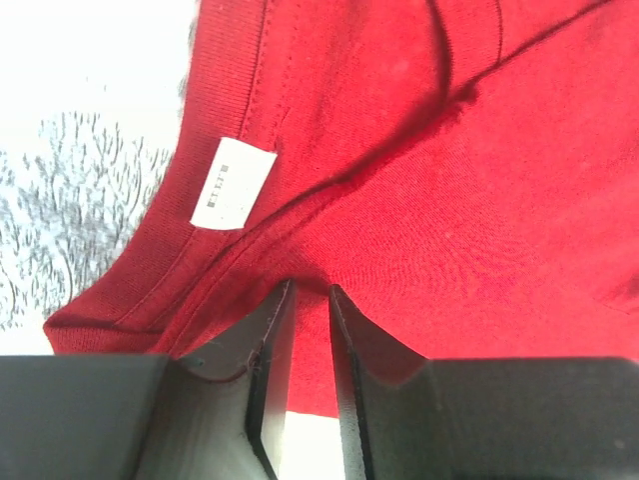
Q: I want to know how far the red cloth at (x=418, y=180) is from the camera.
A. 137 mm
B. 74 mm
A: A
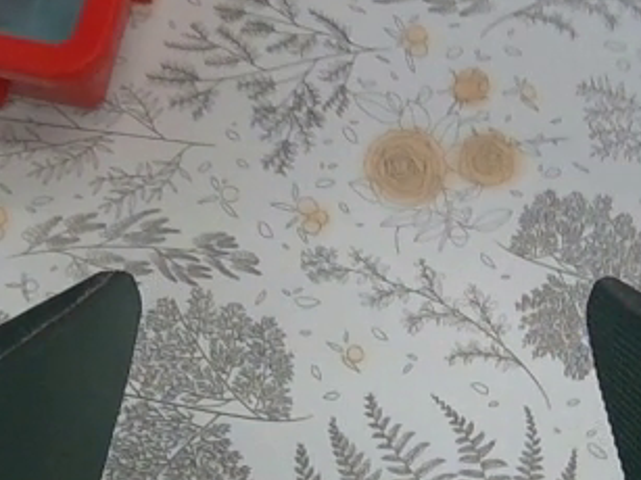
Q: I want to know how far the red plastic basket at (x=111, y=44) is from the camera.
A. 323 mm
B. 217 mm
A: A
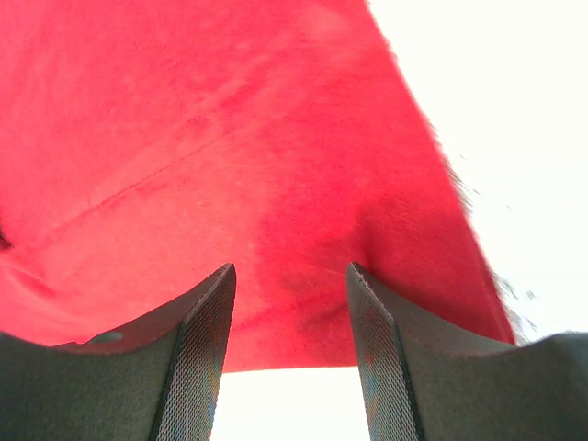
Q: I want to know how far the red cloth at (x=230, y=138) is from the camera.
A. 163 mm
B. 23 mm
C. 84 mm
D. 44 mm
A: A
